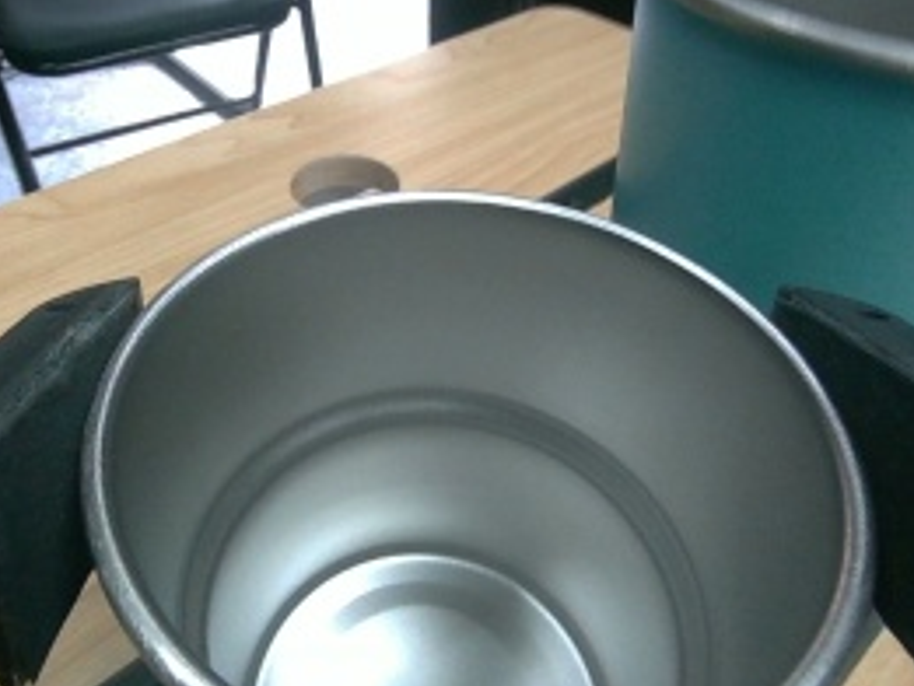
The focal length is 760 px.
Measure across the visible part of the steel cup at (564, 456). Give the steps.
True size ≈ 7.5 cm
Edges: (85, 456), (852, 456)
Apparent size = 852 − 85 = 767 px
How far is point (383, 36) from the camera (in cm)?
193.5
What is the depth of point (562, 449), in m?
0.11
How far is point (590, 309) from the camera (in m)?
0.10
